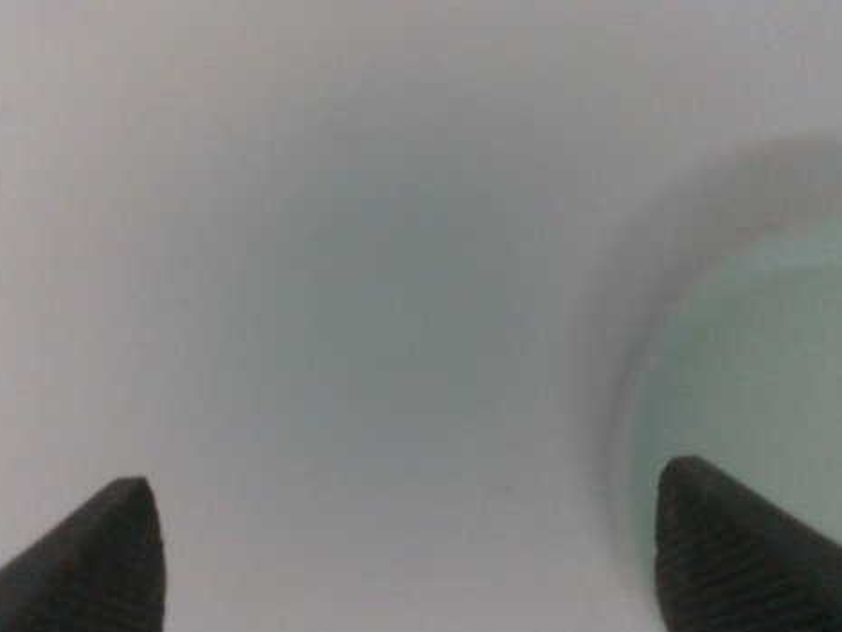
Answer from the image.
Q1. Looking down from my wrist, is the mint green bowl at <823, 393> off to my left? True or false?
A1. False.

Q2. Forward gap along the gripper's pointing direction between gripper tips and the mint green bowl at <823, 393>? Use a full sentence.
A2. The approach-axis offset between the TCP and the mint green bowl at <823, 393> is 0.176 metres.

